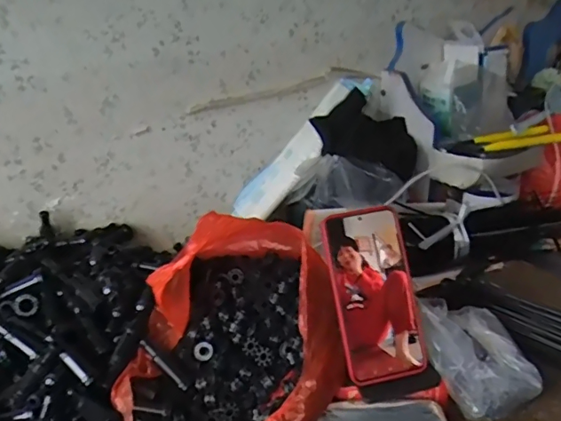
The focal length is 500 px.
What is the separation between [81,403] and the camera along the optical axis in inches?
18.26

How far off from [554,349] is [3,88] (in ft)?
2.30

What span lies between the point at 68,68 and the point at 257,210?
332 mm

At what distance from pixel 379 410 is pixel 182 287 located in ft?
0.76

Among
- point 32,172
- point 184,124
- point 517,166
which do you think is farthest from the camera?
point 517,166

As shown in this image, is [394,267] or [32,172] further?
[32,172]

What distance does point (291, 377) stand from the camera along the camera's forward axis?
19.07 inches

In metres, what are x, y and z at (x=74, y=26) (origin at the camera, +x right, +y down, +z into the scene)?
(-0.254, -0.226, 0.616)

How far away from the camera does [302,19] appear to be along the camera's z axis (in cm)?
78.3

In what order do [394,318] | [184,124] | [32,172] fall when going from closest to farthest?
[394,318] < [32,172] < [184,124]

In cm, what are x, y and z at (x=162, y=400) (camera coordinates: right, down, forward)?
(-11.1, 17.8, 47.1)

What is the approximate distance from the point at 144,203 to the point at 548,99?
2.692 feet

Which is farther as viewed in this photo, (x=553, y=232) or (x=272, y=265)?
(x=553, y=232)

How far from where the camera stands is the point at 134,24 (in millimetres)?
648

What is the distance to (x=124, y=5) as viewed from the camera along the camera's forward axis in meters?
0.64

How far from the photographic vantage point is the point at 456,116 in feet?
2.93

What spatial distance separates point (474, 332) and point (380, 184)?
0.982 ft

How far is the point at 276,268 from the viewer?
1.870 feet

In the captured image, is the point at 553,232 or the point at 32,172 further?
the point at 553,232

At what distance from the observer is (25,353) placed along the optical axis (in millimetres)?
520

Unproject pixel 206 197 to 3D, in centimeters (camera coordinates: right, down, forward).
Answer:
(-11.7, -2.0, 79.0)

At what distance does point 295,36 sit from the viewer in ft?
2.59

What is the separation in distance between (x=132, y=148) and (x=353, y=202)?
331mm
